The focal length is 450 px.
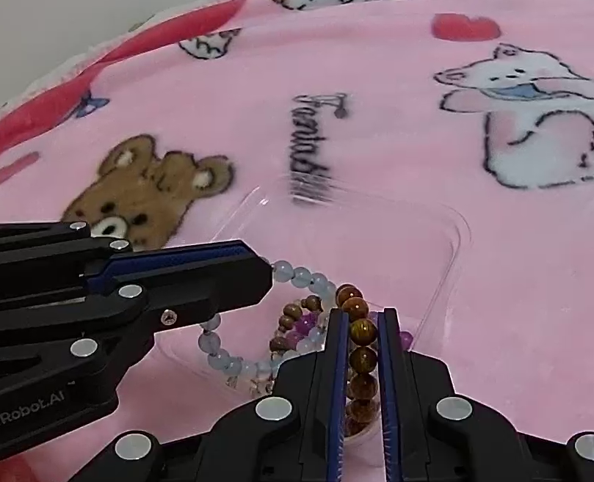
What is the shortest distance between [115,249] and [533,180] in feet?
0.824

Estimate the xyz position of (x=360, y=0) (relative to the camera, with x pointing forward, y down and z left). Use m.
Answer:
(0.607, -0.361, -0.088)

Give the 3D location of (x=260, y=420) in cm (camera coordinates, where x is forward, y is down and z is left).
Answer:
(7.9, 3.3, 0.7)

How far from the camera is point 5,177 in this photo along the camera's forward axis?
42.4 centimetres

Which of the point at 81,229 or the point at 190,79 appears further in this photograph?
the point at 190,79

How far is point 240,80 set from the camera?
0.446 m

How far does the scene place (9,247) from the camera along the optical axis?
14.6cm

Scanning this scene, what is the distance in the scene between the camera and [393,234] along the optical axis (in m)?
0.258

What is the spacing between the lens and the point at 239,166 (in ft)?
1.107

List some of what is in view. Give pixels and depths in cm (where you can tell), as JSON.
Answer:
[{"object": "tray", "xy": [435, 234], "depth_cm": 25.1}, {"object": "brown bead bracelet", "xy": [362, 358]}]

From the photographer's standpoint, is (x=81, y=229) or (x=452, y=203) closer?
(x=81, y=229)

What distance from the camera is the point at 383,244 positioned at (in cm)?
25.3

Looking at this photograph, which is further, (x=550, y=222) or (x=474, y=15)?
(x=474, y=15)

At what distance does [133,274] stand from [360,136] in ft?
0.776

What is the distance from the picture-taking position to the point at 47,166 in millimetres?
420

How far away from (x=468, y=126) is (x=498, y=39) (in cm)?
22.4

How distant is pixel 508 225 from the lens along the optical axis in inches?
9.60
